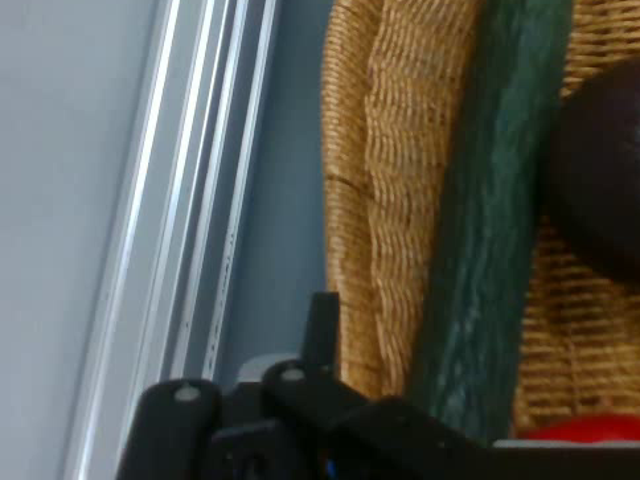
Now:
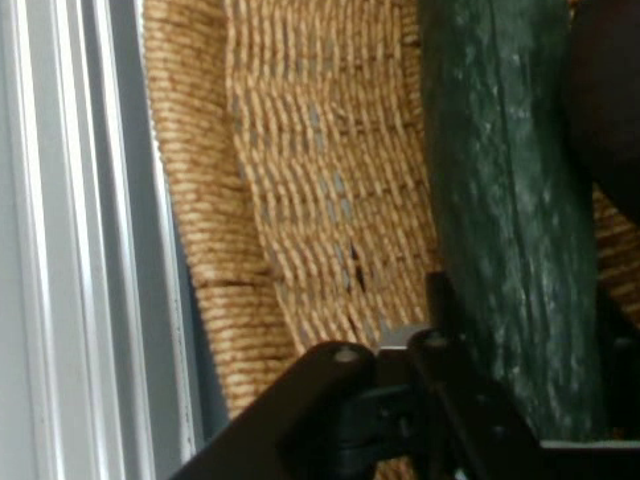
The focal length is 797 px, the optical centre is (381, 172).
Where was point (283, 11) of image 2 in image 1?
[414, 26]
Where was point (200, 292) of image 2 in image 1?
[326, 181]
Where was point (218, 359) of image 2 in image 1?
[328, 225]
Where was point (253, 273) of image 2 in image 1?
[359, 182]
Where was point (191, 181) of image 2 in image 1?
[337, 112]
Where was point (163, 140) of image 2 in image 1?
[326, 82]
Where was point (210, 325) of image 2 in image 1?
[328, 203]
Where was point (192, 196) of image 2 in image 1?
[336, 121]
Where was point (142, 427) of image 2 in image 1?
[184, 322]
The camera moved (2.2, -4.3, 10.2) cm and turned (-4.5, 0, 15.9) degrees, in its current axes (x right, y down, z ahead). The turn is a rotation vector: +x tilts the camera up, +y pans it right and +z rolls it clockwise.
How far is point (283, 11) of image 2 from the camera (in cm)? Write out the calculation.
In image 1: (414, 26)
Lens distortion: small
Corrected for the turn = (414, 26) rotated by (4.5, 0, -15.9) degrees = (364, -43)
Parallax in x = 364 − 283 = 81 px
Pixels from centre = 364 − 381 = -17 px
Depth = (focal length × move right − pixels from centre × move ahead) / parallax = (797 × 2.2 − (-17) × 10.2) / 81 = (1753.4 − (-173.4)) / 81 = 1926.8 / 81 = 23.8 cm
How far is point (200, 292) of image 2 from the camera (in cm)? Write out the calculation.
In image 1: (326, 181)
Lens distortion: small
Corrected for the turn = (326, 181) rotated by (4.5, 0, -15.9) degrees = (322, 134)
Parallax in y = 134 − 292 = -158 px
Pixels from centre = 134 − 172 = -38 px
Depth = (focal length × move down − pixels from centre × move ahead) / parallax = (797 × (-4.3) − (-38) × 10.2) / (-158) = (-3427.1 − (-387.6)) / (-158) = -3039.5 / (-158) = 19.2 cm
